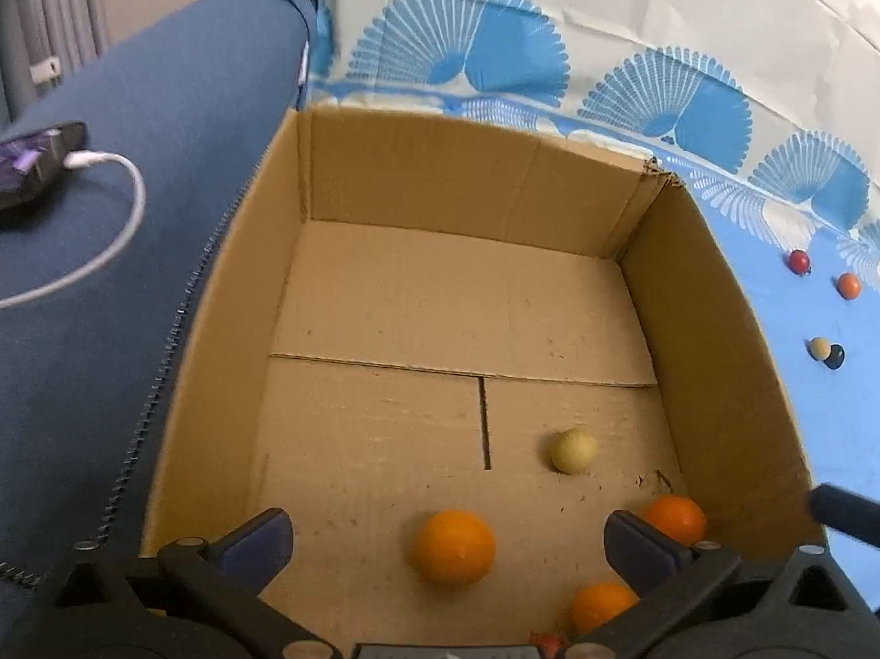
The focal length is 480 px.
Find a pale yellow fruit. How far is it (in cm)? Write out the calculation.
Pixel: (574, 449)
Edge pixels: (556, 468), (590, 434)
Size in the image = √((590 - 556)² + (468 - 434)²) = 48 px
True size ≈ 2.8 cm
Distance from the camera = focal length · true size / size in the image = 480 · 2.8 / 48 = 28.0 cm
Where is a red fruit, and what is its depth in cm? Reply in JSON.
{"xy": [799, 263], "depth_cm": 48.1}
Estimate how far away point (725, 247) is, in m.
0.48
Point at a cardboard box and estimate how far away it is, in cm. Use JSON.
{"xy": [427, 294], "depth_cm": 33.0}
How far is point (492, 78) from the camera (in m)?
0.50
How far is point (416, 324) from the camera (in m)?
0.32
